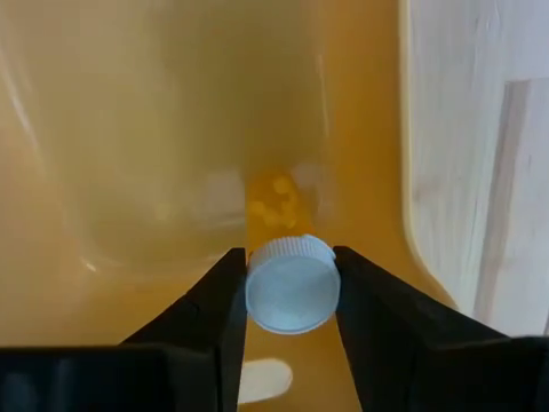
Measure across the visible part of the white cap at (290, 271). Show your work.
Actual size: about 2.6 cm
Endpoints: (288, 237), (296, 333)
Size in the image = sqrt((296 - 288)^2 + (333 - 237)^2) = 96 px
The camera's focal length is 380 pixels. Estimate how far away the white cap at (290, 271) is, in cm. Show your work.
Distance from the camera = focal length * actual size / size in the image = 380 * 2.6 / 96 = 10.3 cm
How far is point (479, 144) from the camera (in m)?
0.16
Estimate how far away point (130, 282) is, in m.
0.17
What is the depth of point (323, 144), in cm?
15.3
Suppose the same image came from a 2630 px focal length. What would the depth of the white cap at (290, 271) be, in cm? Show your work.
Distance from the camera = focal length * actual size / size in the image = 2630 * 2.6 / 96 = 71.2 cm
